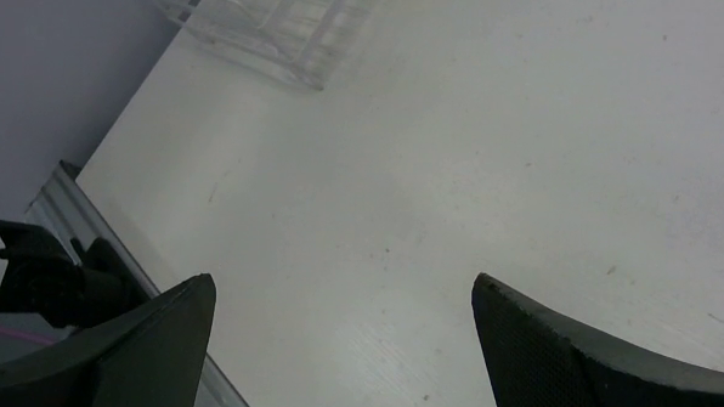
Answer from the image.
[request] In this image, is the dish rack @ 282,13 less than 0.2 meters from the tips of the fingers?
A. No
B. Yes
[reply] A.
